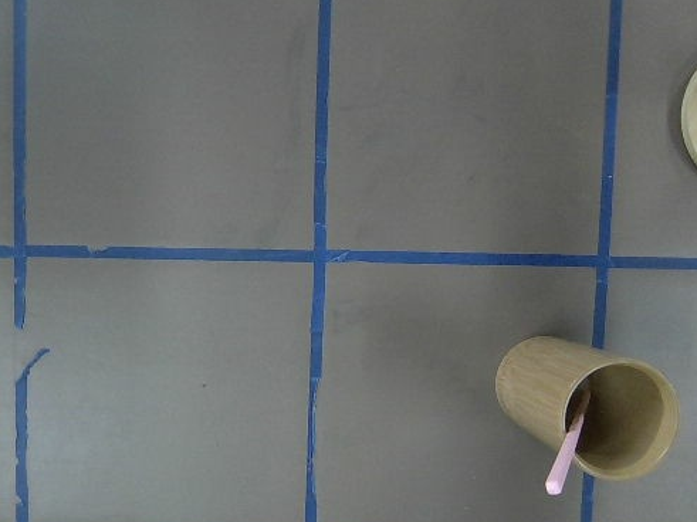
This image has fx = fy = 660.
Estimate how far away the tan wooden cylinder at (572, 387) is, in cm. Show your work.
True span ≈ 13.8 cm
Endpoints: (514, 347), (666, 451)
Apparent span = √((666 − 514)² + (451 − 347)²) = 184 px
Depth = focal length × true span / apparent span = 660 × 13.8 / 184 = 49.5 cm
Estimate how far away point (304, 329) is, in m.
0.54
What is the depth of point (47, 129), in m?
0.53
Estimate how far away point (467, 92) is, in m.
0.53
